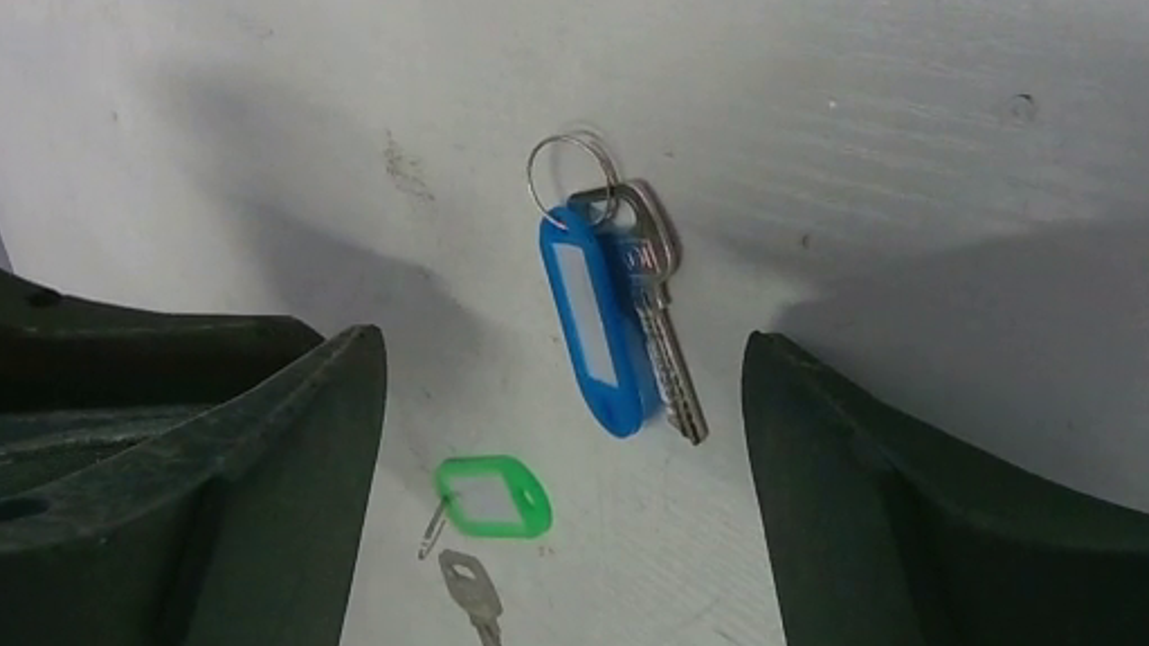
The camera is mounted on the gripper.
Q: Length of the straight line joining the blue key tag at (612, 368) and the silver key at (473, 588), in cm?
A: About 12.7 centimetres.
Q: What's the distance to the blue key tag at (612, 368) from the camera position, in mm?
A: About 171 millimetres.
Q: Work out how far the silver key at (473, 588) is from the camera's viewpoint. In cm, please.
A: About 26.2 centimetres.
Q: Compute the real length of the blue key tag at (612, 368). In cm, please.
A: About 4.7 centimetres.
